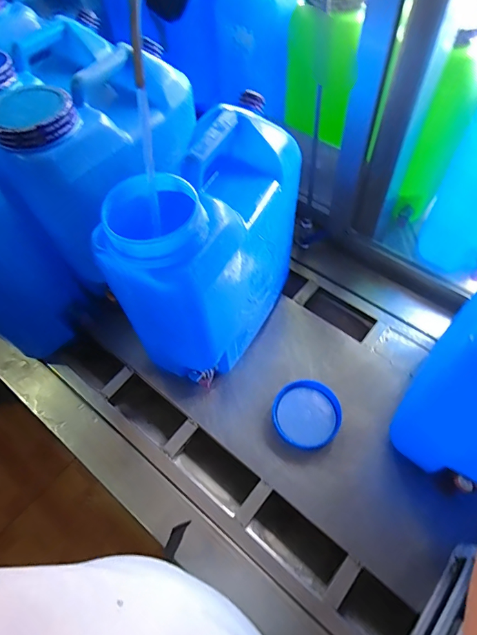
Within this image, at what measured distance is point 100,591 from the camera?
29.8 centimetres

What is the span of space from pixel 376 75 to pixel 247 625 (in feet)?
2.339

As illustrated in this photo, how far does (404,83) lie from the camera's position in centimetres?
61.6

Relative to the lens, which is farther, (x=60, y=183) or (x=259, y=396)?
(x=259, y=396)

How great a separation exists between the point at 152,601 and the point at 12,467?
120.1 cm

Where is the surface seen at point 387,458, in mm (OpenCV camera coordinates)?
(252, 239, 687)

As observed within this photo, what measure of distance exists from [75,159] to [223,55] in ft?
1.628

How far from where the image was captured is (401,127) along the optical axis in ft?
2.191

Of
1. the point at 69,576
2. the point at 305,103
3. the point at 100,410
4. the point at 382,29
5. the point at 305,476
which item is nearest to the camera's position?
the point at 69,576

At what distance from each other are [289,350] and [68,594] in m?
0.598

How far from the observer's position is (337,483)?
0.677m

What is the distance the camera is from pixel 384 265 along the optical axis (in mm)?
905

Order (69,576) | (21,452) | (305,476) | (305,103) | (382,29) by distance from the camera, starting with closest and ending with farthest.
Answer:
(69,576) → (382,29) → (305,476) → (305,103) → (21,452)

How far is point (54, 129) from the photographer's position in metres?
0.550

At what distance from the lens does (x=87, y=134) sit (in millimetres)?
583

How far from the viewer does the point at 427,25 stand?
539 millimetres

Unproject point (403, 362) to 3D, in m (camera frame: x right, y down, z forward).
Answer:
(0.314, 0.086, 0.770)

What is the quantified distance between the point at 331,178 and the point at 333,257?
18.5 centimetres

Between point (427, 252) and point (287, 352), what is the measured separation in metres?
0.396

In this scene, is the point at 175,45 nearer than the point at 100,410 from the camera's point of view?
No

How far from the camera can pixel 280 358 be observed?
0.810m

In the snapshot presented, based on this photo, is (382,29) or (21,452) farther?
(21,452)

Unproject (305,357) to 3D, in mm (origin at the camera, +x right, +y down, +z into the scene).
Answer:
(133, 79, 809)
